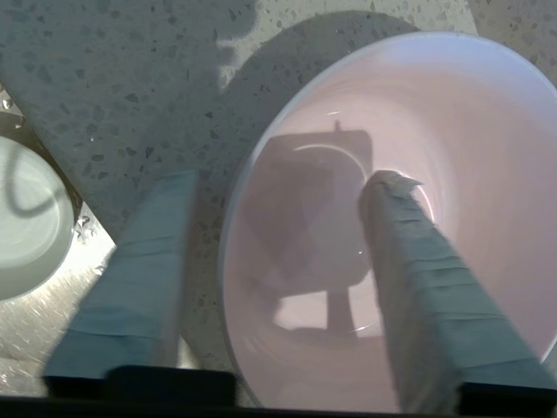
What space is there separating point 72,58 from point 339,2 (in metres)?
0.097

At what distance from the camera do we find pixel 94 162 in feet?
0.427

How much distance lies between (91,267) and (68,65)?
0.232m

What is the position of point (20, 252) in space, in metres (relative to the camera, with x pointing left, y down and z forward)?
(0.203, 0.035, 0.297)

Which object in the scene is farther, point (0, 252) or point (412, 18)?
point (0, 252)

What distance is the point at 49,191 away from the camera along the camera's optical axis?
0.966 ft

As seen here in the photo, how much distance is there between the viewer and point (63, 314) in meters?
0.316

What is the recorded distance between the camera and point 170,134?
136mm

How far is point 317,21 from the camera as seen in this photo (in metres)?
0.147

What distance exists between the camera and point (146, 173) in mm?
135

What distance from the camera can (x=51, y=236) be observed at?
0.979 feet

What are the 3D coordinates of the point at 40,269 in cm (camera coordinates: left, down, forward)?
(18.4, 4.6, 29.3)

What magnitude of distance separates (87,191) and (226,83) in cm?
6.1

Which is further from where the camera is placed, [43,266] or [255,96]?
[43,266]

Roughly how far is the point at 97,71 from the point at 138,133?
24 millimetres

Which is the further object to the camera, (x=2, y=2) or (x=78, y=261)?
(x=78, y=261)

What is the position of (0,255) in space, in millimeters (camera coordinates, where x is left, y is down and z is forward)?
(219, 37, 294)

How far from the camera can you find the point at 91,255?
1.040 feet

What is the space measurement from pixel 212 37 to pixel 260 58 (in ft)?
0.061

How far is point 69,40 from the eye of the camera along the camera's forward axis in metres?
0.125

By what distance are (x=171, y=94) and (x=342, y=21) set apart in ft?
0.227
